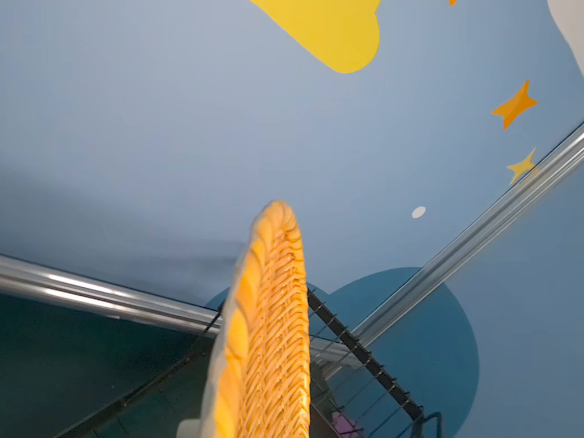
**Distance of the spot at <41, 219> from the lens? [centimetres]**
45.0 cm, roughly.

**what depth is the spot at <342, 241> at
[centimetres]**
Around 75.2 cm.

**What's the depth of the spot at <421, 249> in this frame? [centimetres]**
I'd say 87.0 cm.

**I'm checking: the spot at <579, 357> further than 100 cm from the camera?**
No.

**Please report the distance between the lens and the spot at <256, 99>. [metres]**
I'd estimate 0.499 m.

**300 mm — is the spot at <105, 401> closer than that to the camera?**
No.

